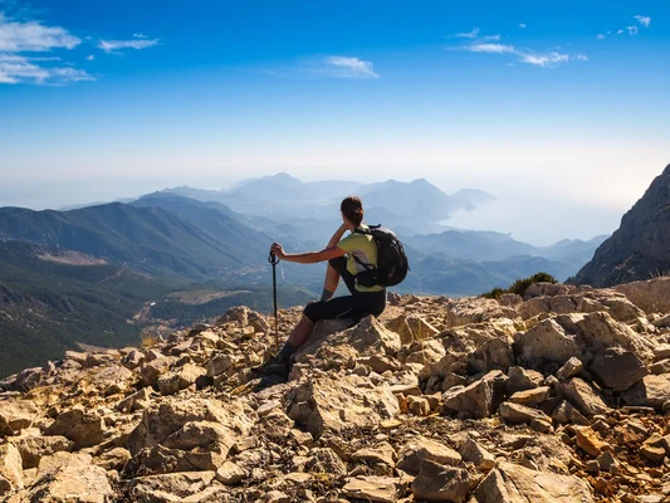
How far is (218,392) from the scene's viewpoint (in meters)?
8.55

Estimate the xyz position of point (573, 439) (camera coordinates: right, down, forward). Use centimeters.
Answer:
(245, 193, 476)

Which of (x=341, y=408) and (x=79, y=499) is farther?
(x=341, y=408)

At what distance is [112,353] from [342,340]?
966 centimetres

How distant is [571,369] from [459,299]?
42.1 ft

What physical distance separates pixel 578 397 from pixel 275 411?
11.7ft

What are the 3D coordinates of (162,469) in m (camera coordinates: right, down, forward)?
(-1.67, 2.12, 4.54)

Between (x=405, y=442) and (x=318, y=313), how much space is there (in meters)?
4.93

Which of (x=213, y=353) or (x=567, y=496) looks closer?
(x=567, y=496)

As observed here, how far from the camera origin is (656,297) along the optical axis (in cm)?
1189

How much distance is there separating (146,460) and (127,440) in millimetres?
1369

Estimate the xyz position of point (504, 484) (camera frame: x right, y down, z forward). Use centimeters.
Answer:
(136, 187, 374)

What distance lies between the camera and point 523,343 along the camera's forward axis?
684 cm

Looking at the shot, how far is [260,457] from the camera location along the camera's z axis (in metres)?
4.68

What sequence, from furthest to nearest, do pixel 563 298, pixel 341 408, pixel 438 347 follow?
pixel 563 298 → pixel 438 347 → pixel 341 408

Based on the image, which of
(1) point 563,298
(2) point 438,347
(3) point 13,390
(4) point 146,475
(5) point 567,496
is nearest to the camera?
(5) point 567,496

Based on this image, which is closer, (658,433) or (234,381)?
(658,433)

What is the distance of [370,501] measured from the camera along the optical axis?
3.88 m

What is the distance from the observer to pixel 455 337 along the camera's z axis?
27.4 feet

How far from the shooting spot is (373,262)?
9370 millimetres

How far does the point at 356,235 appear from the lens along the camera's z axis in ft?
30.3

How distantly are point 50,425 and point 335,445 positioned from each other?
491cm

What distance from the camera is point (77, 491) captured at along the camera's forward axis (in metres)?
4.06
